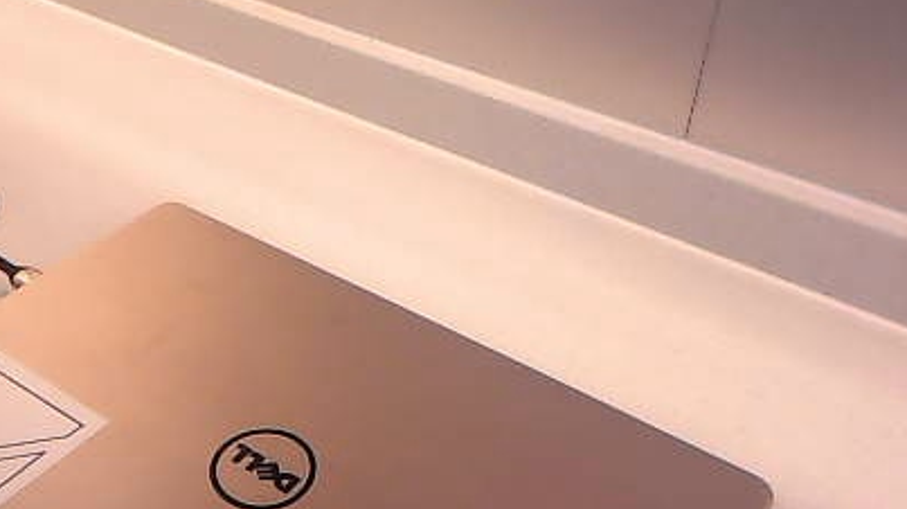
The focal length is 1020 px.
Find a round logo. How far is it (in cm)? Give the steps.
Pixel: (262, 469)
Edge pixels: (210, 469), (316, 469)
Span in the image = 316 - 210 = 106 px
Real span ≈ 4.0 cm
Distance from the camera = focal length · real span / span in the image = 1020 · 4.0 / 106 = 38.5 cm
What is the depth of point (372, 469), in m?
0.392
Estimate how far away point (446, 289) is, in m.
0.522
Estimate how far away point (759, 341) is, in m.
0.497
